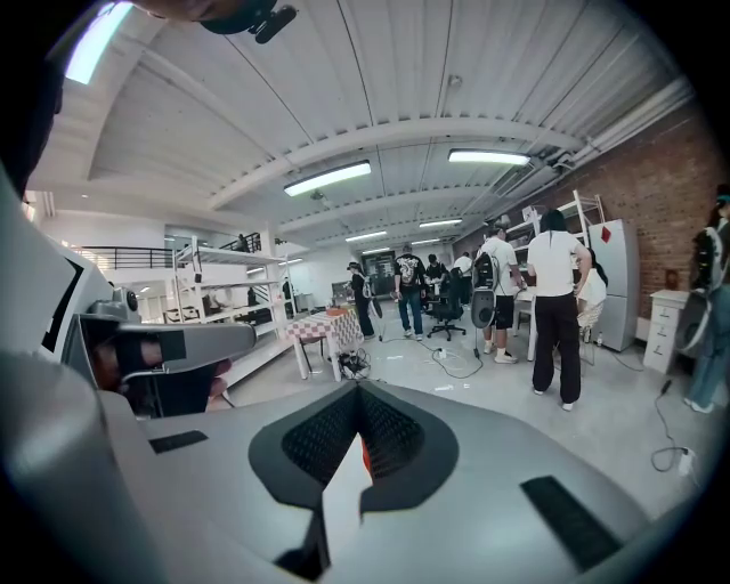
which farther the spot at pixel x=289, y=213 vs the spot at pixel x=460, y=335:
The spot at pixel x=289, y=213.
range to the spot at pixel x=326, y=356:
258 cm.
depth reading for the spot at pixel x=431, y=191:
302 cm.
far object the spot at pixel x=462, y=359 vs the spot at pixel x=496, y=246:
The spot at pixel x=462, y=359.
